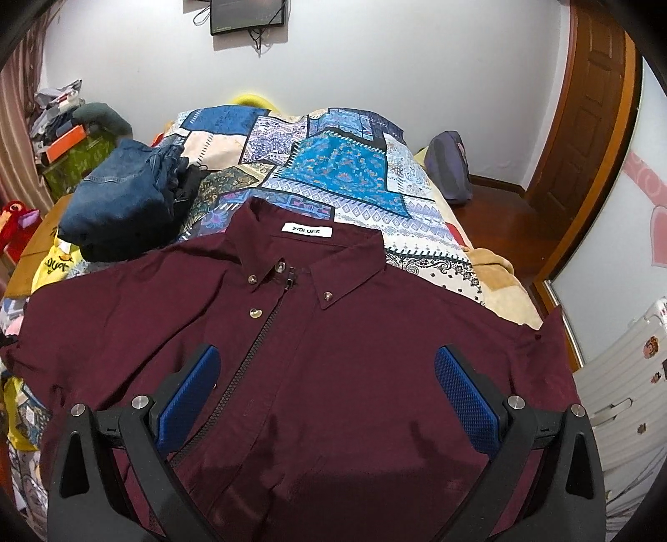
what is the distance from camera to pixel (x=277, y=68) minus the distance to pixel (x=113, y=307)
(a) 39.4 centimetres
(b) 78.5 centimetres
(c) 19.8 centimetres
(d) 156.2 centimetres
Answer: (b) 78.5 centimetres
Tell me how far it is between pixel (x=109, y=228) and pixel (x=404, y=456).
(a) 92.6 centimetres
(b) 46.2 centimetres
Answer: (b) 46.2 centimetres
In terms of distance from the camera, does pixel (x=109, y=228) exceed pixel (x=404, y=456)?
(a) No
(b) Yes
Answer: (b) Yes
Tell me the distance between the camera and pixel (x=356, y=410).
(a) 18.6 centimetres
(b) 8.8 centimetres
(c) 12.8 centimetres
Answer: (a) 18.6 centimetres
How far away from the viewer does pixel (x=218, y=294) sit?
(a) 26.1 centimetres
(b) 221.1 centimetres
(c) 53.3 centimetres
(d) 108.5 centimetres
Answer: (a) 26.1 centimetres
For this image, determine the depth of pixel (x=418, y=280).
(a) 17.7 centimetres
(b) 55.6 centimetres
(c) 10.0 centimetres
(d) 31.4 centimetres
Answer: (d) 31.4 centimetres
what is distance between pixel (x=418, y=280) and pixel (x=218, y=294)
(a) 24.1 centimetres
(b) 35.1 centimetres
Answer: (a) 24.1 centimetres
